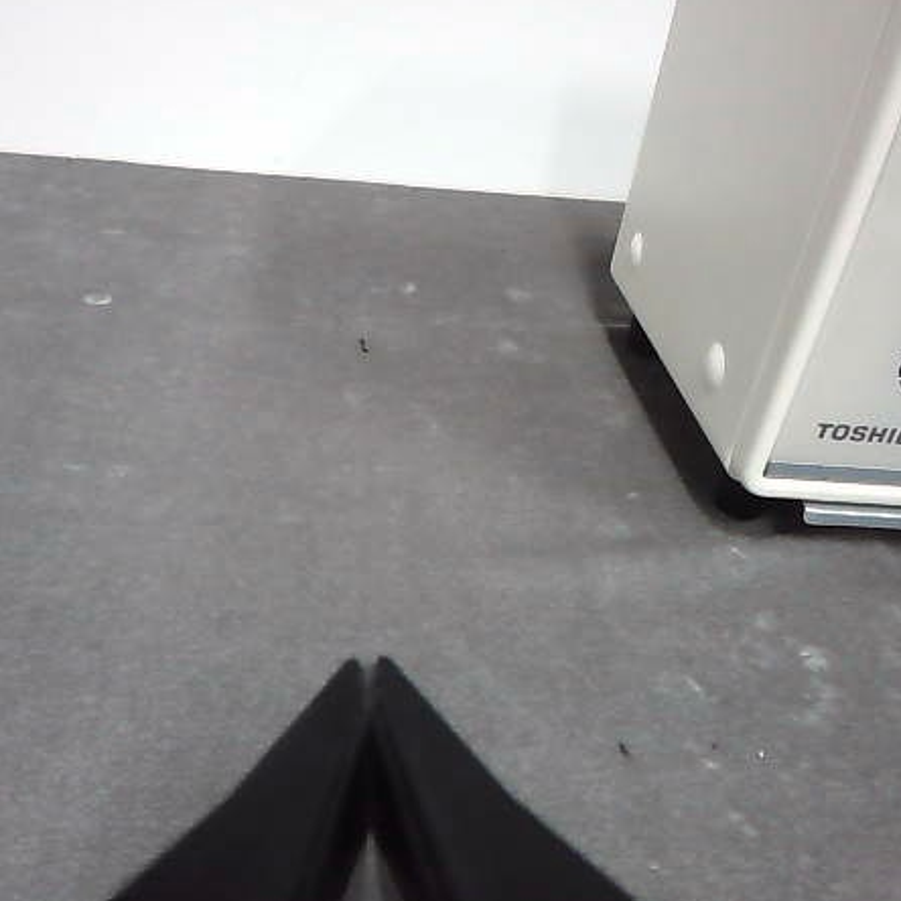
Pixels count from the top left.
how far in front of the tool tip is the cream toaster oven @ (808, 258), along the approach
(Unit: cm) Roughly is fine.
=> Around 20cm
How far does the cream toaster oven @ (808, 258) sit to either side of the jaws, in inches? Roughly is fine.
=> 5in to the right
